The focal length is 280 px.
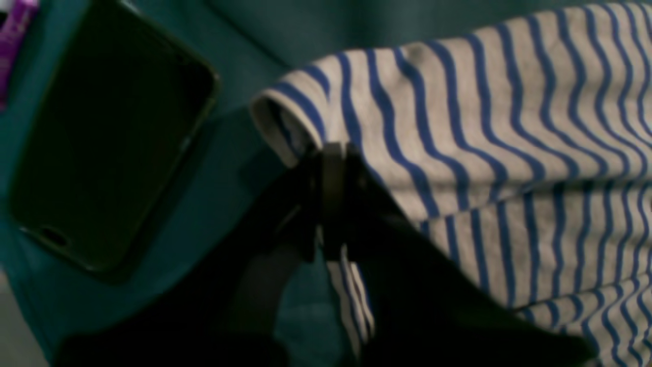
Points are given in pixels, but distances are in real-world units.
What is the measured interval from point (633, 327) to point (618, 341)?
0.016 meters

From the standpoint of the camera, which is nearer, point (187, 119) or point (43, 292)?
point (187, 119)

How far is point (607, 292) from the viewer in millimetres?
198

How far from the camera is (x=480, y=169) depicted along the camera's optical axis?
0.162 meters

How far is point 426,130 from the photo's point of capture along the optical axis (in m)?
0.161

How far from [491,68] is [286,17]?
118 mm

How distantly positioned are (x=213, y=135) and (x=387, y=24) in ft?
0.387

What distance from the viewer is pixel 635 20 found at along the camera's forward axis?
157mm

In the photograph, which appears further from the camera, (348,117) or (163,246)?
(163,246)

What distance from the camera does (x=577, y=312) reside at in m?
0.198

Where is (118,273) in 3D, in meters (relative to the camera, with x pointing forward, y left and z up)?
(0.187, 0.145, -0.059)

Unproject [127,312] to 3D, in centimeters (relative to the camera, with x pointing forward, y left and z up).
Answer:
(19.6, 14.6, -9.0)

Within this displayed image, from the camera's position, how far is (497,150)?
6.52 inches

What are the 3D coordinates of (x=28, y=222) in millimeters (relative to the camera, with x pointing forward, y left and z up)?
(166, 185, -22)

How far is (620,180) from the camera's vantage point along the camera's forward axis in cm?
17.9

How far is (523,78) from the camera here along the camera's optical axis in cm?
16.0

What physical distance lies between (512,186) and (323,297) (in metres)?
0.145

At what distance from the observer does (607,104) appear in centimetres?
16.8

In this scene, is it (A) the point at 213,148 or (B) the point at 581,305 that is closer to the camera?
(A) the point at 213,148

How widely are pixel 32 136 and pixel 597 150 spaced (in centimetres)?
33.7

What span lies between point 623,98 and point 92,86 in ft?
1.027
